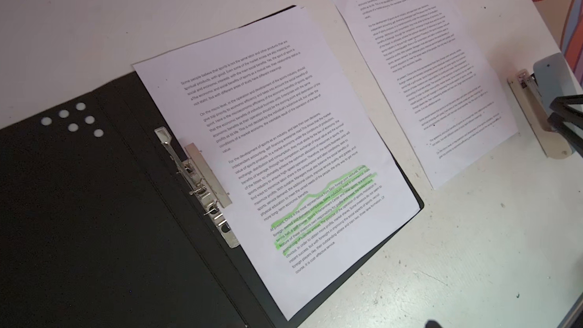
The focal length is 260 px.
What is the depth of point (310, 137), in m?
0.33
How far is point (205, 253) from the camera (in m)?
0.27
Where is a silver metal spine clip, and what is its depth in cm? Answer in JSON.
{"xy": [207, 190], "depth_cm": 27.7}
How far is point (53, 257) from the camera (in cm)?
23.3
